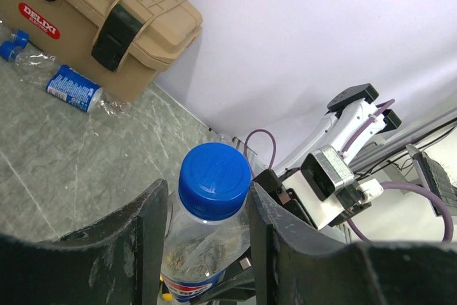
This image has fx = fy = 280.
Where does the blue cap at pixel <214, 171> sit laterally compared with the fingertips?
0.4 centimeters right
